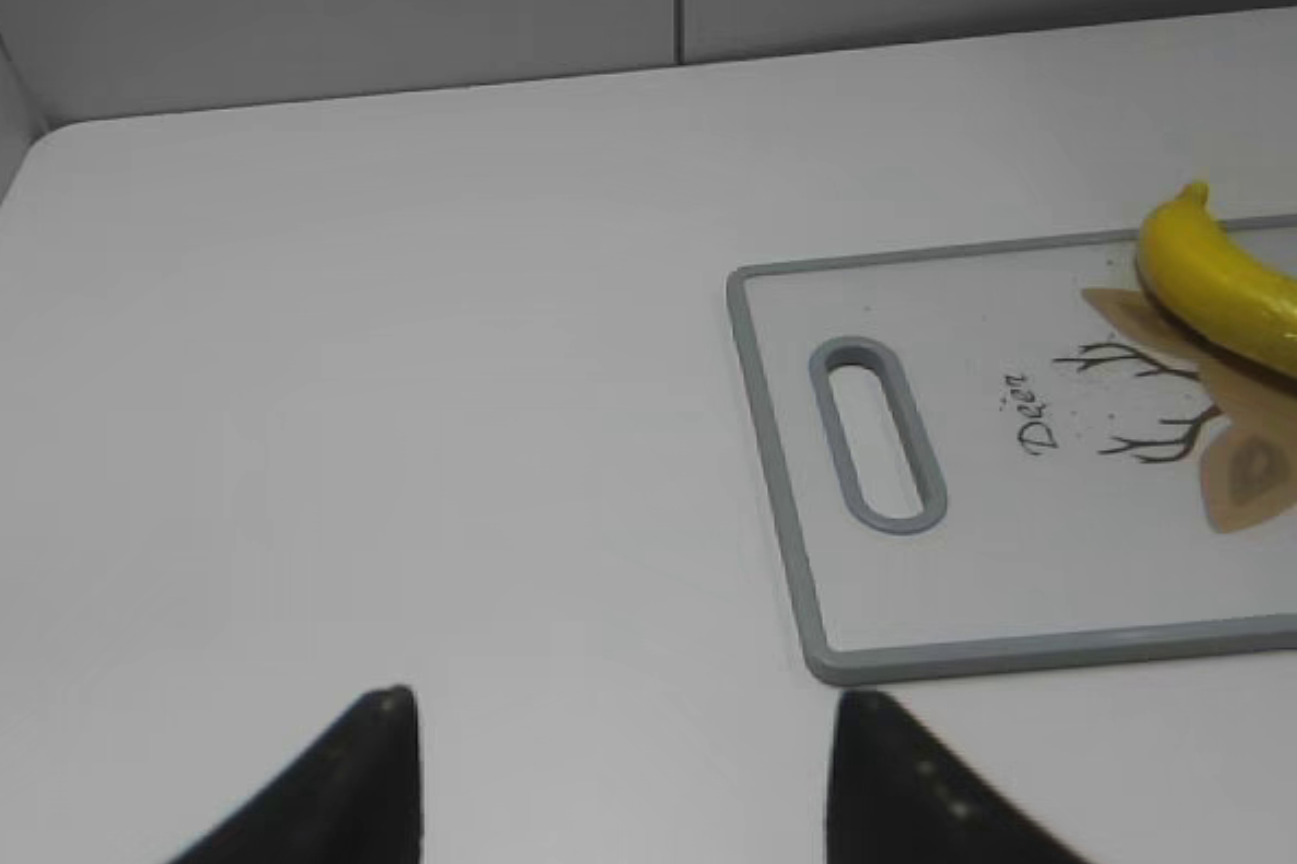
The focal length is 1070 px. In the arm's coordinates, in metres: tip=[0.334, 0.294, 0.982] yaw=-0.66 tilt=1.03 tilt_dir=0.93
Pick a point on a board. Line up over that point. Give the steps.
Board: at (991, 561)
Going straight down, the gripper lands: below the image
Error right in the image ≈ 0.133 m
Error up in the image ≈ 0.176 m
Image right, in the arm's axes = (cos(yaw), sin(yaw)) = (cos(-0.66), sin(-0.66)) = (0.790, -0.613)
Image up, in the arm's axes = (-sin(yaw), cos(yaw)) = (0.613, 0.790)
Move = error right × image right + error up × image up = 0.133 × (0.790, -0.613) + 0.176 × (0.613, 0.790) = (0.213, 0.058) m
Target = tip + move = (0.334, 0.294) + (0.213, 0.058) = (0.547, 0.352) m
Distance to move = √(0.213² + 0.058²) = 0.221 m
Lined up before the move (within 0.02 m)? 0.221 ≥ 0.02, so no
